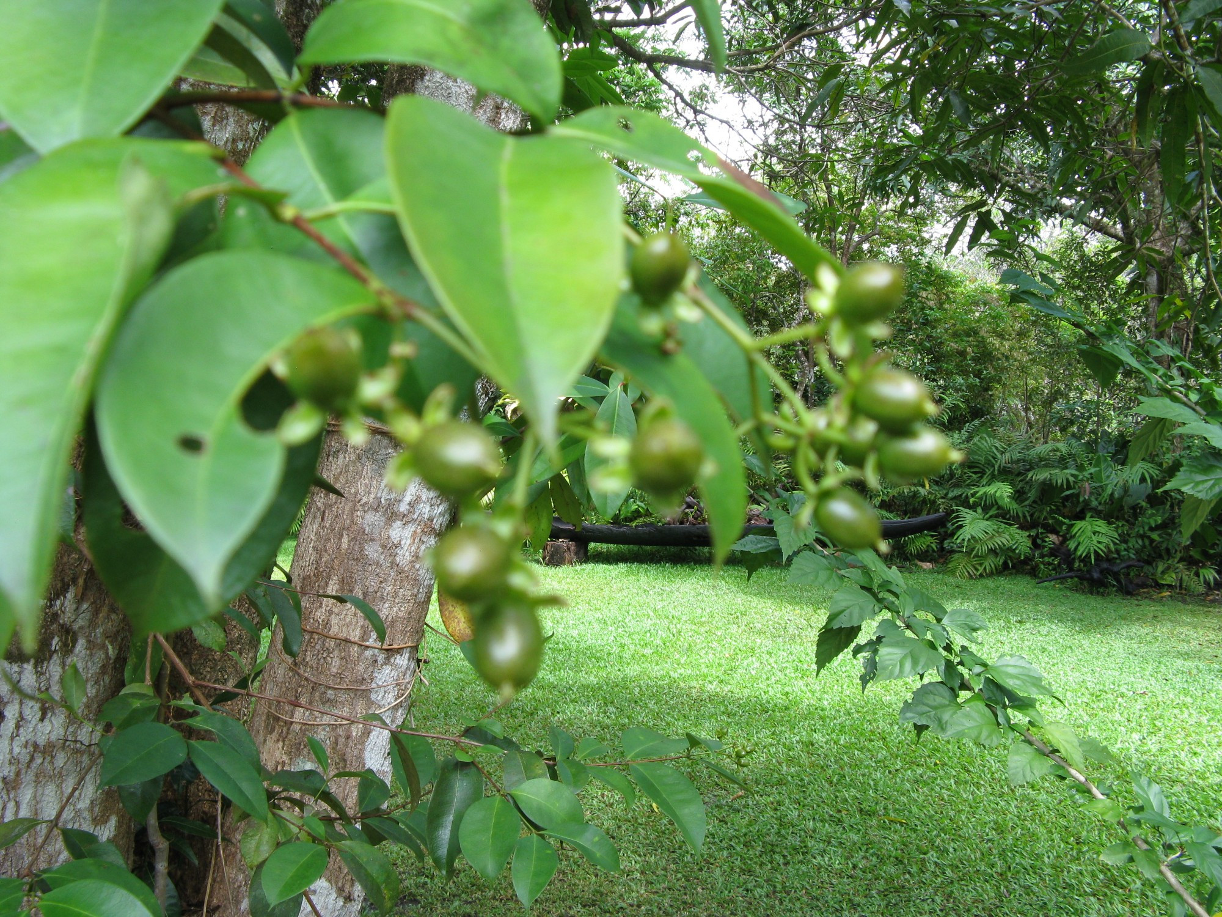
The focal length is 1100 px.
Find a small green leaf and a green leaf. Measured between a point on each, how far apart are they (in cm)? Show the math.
Small green leaf: at (673, 798), depth ≈ 57.5 cm
Green leaf: at (204, 395), depth ≈ 18.4 cm
Difference in the image plane ≈ 21.4 cm
Depth difference = 57.5 - 18.4 = 39.1 cm
Straight-line distance = √(difference in the image plane² + depth difference²) = √(21.4² + 39.1²) = 44.6 cm
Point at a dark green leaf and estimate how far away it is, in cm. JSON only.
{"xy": [451, 809], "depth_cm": 56.6}
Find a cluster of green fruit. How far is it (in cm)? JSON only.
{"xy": [866, 411], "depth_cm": 21.3}
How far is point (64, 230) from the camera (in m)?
0.186
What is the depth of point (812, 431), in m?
0.226
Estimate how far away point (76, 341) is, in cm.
17.6
